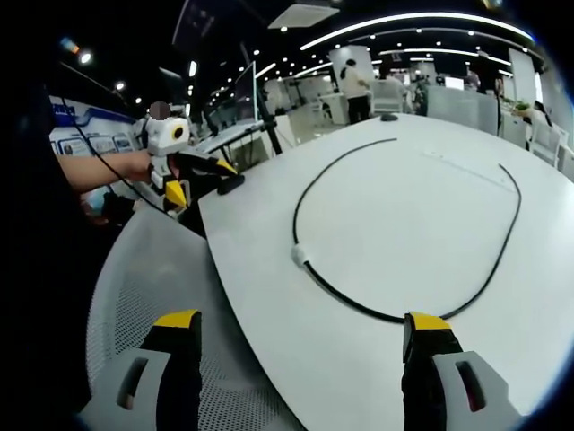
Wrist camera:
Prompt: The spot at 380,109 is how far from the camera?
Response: Roughly 223.7 cm from the viewpoint.

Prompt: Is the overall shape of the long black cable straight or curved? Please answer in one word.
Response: Curved

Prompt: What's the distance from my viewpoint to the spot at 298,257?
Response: It's roughly 28.1 cm from the lens.

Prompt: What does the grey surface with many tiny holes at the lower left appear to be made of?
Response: Mesh material

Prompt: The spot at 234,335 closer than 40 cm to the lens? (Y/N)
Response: Y

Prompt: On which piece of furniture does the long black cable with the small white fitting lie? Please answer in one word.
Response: Table

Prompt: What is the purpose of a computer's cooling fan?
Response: To prevent overheating

